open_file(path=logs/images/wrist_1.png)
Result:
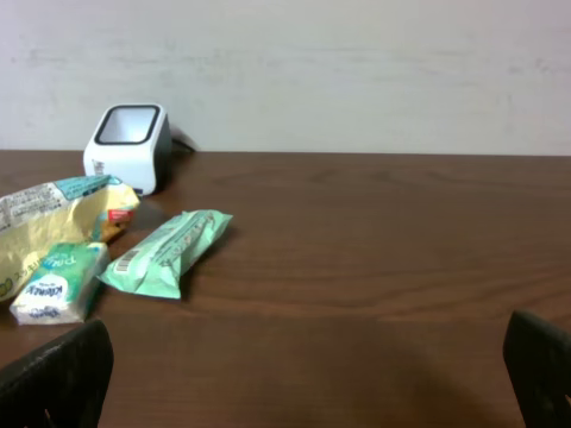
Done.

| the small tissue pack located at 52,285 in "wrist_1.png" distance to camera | 12 inches |
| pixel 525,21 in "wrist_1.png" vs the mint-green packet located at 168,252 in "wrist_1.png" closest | the mint-green packet located at 168,252 in "wrist_1.png" |
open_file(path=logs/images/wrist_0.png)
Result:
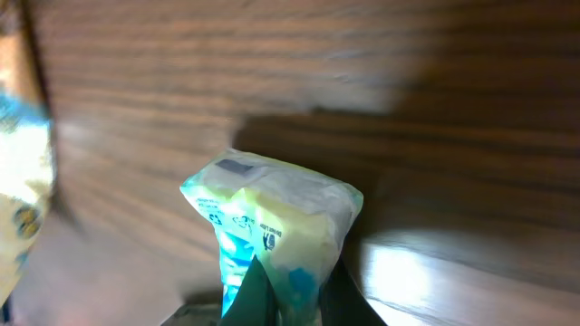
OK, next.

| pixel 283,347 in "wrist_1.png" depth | 11 inches |
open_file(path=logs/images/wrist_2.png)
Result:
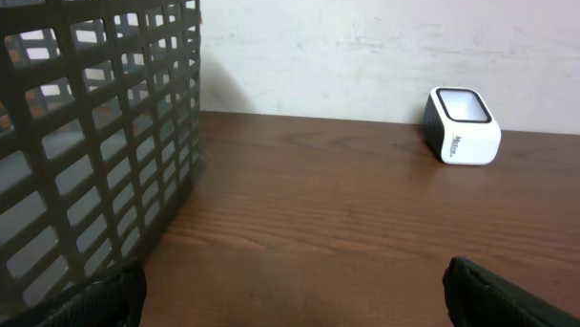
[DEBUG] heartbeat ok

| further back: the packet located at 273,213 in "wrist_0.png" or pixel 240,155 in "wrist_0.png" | pixel 240,155 in "wrist_0.png" |
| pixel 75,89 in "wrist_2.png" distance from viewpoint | 7 inches |
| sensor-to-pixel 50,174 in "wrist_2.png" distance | 6 inches |
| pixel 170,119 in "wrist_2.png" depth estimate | 12 inches |
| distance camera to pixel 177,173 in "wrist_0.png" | 5 inches |
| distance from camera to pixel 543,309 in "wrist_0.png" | 3 inches |
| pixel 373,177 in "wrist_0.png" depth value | 3 inches |
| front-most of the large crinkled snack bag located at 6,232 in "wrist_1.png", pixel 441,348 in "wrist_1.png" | pixel 441,348 in "wrist_1.png" |
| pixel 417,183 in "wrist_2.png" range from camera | 17 inches |
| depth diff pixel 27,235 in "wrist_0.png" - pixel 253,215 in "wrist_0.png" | 4 inches |
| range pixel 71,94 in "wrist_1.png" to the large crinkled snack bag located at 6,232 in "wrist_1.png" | 13 inches |
